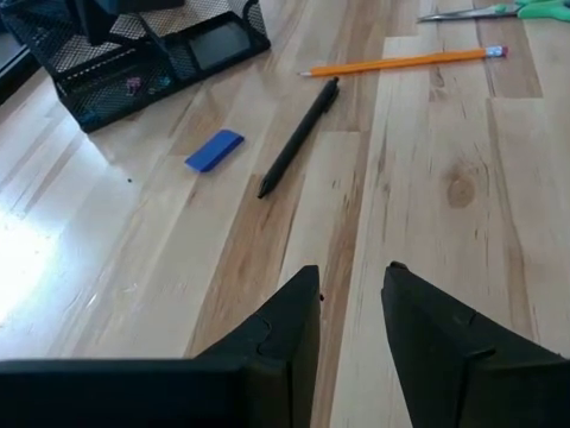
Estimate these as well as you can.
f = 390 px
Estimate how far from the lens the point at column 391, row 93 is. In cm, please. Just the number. 32.0
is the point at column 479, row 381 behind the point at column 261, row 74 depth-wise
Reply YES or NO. NO.
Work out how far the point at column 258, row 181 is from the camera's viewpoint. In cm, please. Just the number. 29.0
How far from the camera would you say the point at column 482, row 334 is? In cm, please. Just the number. 6.3
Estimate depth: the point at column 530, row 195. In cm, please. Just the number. 22.9
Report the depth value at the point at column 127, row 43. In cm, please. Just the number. 39.2
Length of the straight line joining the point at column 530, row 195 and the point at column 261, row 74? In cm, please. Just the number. 26.2
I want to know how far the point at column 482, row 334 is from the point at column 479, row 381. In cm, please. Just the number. 1.2
